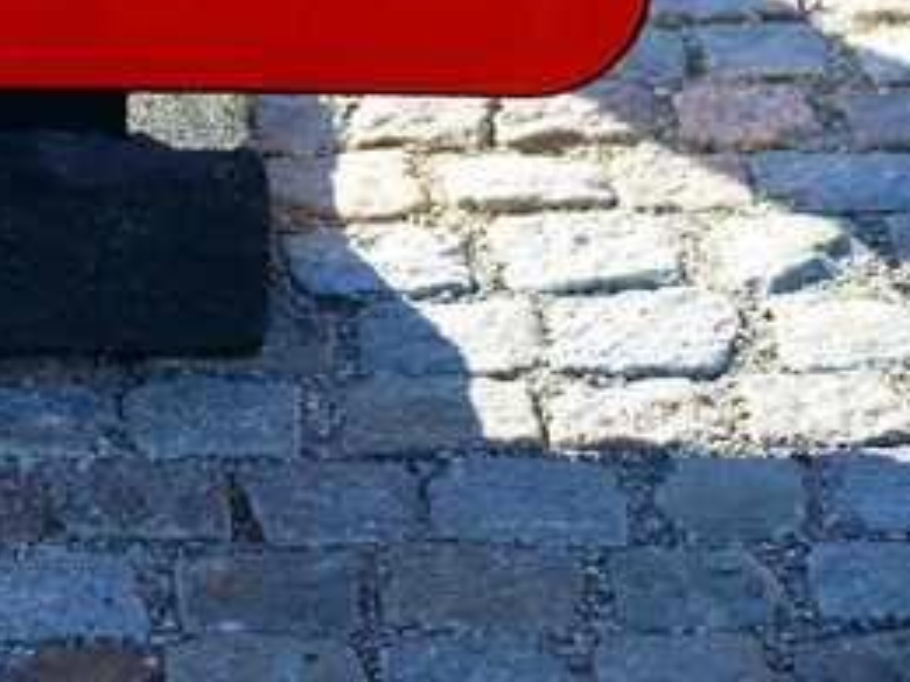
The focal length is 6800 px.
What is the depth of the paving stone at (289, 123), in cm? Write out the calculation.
Endpoints: (254, 126), (337, 126)
Physical size ≈ 8.6 cm
Size in the image = 337 - 254 = 83 px
Distance from the camera = focal length * physical size / size in the image = 6800 * 8.6 / 83 = 704.6 cm
